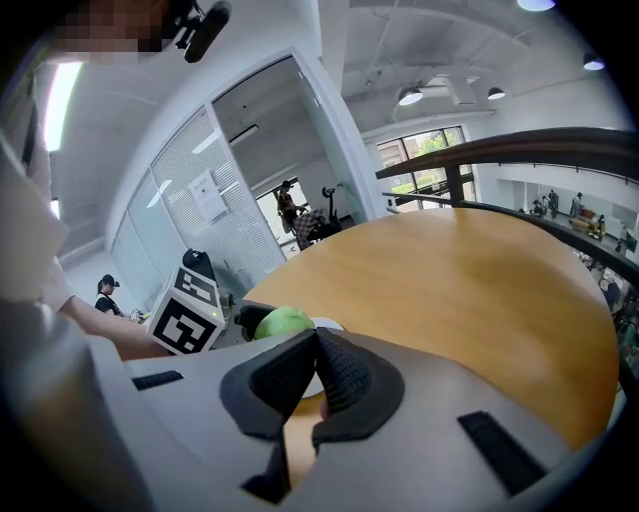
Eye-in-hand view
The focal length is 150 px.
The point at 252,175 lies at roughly 3.62 m from the camera.
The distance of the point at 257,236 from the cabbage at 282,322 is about 1.36 m.
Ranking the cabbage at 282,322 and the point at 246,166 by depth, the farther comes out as the point at 246,166.
